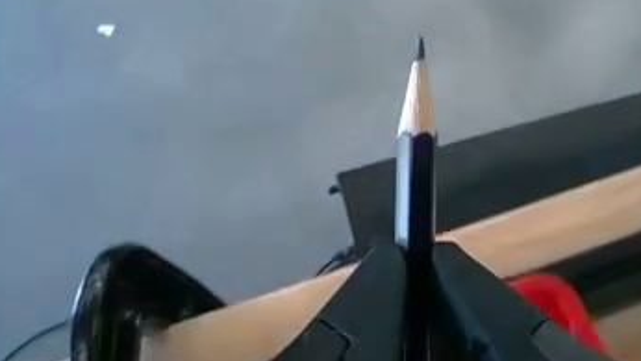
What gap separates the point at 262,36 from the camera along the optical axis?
137.0 centimetres

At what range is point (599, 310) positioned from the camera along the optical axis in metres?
0.20

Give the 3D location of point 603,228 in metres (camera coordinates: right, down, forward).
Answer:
(0.098, 0.017, 0.201)

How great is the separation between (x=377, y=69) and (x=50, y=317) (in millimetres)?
810

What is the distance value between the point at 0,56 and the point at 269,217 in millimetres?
799

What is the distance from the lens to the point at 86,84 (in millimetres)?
1388

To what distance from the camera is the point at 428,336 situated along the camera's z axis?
0.09 meters

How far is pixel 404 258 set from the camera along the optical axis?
9.6 cm

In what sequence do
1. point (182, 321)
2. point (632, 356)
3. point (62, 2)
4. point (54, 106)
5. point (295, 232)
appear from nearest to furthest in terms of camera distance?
point (632, 356) → point (182, 321) → point (295, 232) → point (54, 106) → point (62, 2)

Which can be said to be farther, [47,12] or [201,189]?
[47,12]

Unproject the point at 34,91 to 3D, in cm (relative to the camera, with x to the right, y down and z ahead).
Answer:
(-64.6, -20.2, 140.2)

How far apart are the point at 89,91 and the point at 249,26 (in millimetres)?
384

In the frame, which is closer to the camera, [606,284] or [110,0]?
[606,284]

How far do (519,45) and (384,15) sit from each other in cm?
30.7

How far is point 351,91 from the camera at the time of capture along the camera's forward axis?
1272mm

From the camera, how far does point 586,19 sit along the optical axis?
125.1 centimetres

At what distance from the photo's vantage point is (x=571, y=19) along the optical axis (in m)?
1.25
